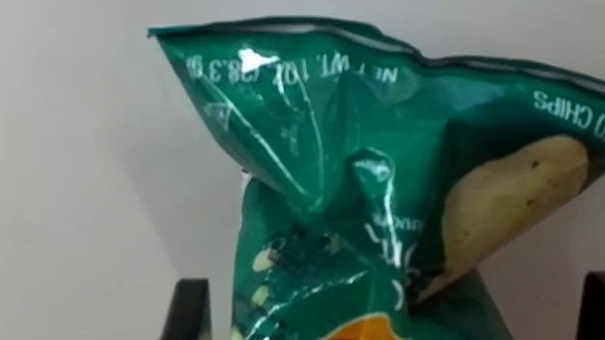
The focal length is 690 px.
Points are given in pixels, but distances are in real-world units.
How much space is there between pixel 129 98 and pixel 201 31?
0.05 meters

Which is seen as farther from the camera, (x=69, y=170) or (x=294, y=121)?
(x=69, y=170)

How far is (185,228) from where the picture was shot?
226mm

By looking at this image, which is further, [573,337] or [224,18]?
[573,337]

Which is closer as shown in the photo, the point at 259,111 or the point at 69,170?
the point at 259,111

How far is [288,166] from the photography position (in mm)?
167

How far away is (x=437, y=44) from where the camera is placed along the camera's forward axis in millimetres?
221

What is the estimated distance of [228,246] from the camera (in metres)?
0.23

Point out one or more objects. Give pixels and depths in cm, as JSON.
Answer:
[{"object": "snack pack", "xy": [343, 203], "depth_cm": 16.1}]

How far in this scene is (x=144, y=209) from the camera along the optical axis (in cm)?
22.4

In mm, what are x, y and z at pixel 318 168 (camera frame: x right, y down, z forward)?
(4, 0, 163)

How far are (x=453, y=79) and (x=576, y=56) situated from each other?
8.2 centimetres

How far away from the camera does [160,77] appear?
0.707 feet

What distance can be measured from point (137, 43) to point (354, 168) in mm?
93

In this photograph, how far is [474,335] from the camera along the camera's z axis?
18.7 centimetres

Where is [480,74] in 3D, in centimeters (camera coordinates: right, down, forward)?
(4.1, -2.2, 16.5)

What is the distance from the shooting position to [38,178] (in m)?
0.22
